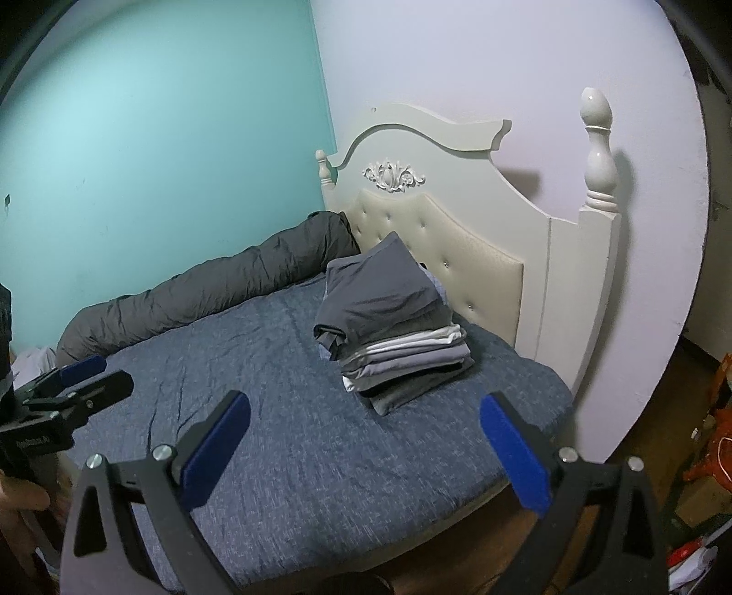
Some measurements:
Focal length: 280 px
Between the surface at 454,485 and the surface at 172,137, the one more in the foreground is the surface at 454,485.
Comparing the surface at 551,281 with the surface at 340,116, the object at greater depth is the surface at 340,116.
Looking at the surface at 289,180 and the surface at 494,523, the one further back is the surface at 289,180.
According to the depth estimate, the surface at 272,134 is 122.5 centimetres from the camera.
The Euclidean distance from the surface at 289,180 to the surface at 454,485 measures 152.5 centimetres.
